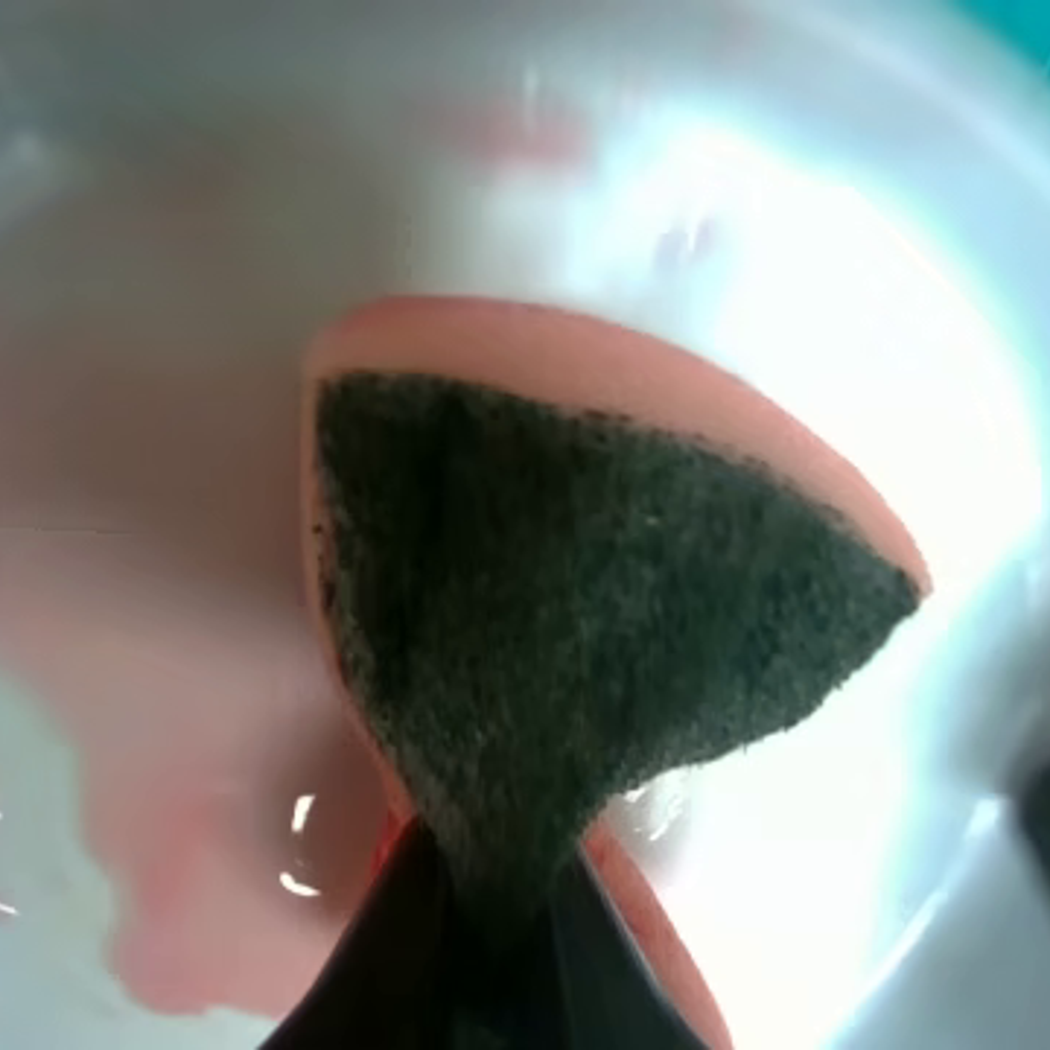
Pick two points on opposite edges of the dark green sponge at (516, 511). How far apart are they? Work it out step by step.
Physical span ≈ 3.8 cm
Endpoints: (417, 376), (699, 759)
Span in pixels = sqrt((699 - 417)^2 + (759 - 376)^2) = 476 px
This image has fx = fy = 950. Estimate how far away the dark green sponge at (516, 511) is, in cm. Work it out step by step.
Distance = focal length * physical span / span in pixels = 950 * 3.8 / 476 = 7.6 cm
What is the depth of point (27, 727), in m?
0.110
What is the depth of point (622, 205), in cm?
9.9
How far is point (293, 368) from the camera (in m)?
0.100
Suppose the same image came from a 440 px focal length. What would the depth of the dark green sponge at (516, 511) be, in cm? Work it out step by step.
Distance = focal length * physical span / span in pixels = 440 * 3.8 / 476 = 3.5 cm
